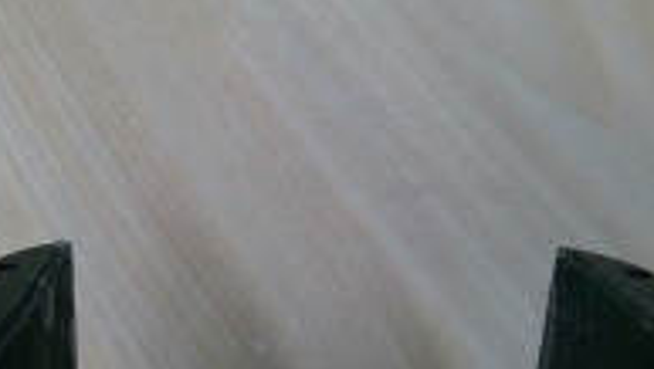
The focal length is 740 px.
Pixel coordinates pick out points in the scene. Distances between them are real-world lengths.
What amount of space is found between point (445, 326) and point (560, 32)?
0.062 meters

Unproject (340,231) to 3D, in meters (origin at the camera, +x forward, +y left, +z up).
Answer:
(0.138, -0.002, -0.009)

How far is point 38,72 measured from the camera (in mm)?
144

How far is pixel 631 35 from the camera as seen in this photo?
152mm

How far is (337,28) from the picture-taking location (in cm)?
14.9

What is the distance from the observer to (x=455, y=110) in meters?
0.146

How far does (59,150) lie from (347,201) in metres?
0.057

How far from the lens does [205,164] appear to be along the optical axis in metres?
0.140

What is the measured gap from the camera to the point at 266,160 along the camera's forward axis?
0.464 feet

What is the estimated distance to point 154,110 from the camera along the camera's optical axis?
0.143 m

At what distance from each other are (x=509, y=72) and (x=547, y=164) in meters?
0.019

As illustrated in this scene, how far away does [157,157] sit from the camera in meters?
0.140

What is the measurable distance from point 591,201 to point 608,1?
0.134 feet

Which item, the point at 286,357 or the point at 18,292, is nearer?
the point at 18,292

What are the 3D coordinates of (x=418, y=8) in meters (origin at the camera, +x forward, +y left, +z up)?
(0.152, -0.017, 0.035)

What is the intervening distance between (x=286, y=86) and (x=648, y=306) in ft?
0.279

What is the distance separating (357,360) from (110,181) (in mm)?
57

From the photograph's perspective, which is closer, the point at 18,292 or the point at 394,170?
the point at 18,292

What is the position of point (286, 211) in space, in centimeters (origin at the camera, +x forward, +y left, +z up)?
(13.9, 0.8, -0.5)

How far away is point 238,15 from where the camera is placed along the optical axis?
0.490 feet

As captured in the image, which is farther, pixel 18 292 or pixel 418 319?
pixel 418 319
